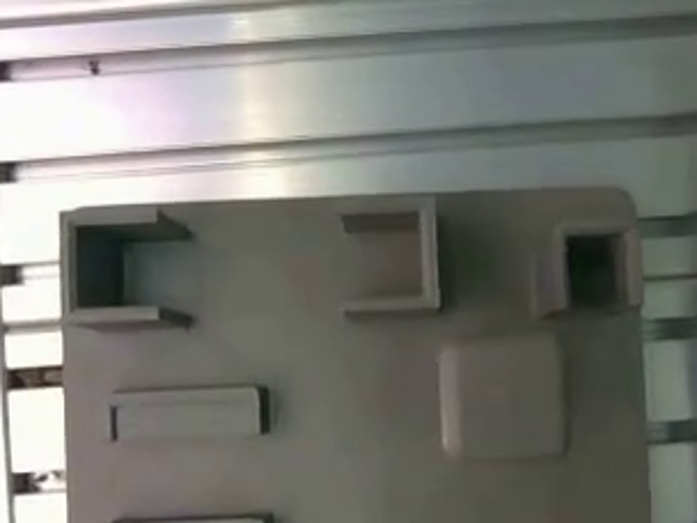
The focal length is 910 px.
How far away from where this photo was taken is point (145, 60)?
1.210ft

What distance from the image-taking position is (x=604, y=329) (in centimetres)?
33.7

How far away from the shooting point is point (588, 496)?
32.9cm

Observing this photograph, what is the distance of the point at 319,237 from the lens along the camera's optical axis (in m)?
0.346

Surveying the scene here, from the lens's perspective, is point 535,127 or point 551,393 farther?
point 535,127

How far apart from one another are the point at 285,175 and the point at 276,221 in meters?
0.020

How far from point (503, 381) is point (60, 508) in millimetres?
214

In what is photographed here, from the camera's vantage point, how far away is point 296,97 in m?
0.362

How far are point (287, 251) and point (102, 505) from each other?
0.117m

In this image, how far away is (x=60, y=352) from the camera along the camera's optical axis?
0.354 metres

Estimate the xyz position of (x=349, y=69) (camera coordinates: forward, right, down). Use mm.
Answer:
(362, 1, -74)

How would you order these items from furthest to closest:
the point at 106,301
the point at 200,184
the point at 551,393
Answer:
the point at 200,184
the point at 106,301
the point at 551,393

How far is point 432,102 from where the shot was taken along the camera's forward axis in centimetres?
35.8

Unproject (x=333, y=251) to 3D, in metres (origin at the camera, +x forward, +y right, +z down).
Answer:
(0.345, -0.005, -0.003)

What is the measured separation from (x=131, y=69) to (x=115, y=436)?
0.466 feet

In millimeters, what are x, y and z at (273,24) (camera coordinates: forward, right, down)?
(366, -28, -92)

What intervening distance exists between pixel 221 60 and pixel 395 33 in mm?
69

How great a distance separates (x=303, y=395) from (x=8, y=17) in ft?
0.616

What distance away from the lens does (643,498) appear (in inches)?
12.93

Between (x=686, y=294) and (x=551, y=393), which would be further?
(x=686, y=294)

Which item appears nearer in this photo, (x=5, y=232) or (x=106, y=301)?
(x=106, y=301)

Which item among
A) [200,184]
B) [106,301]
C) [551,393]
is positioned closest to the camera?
[551,393]

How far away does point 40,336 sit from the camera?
1.169 ft
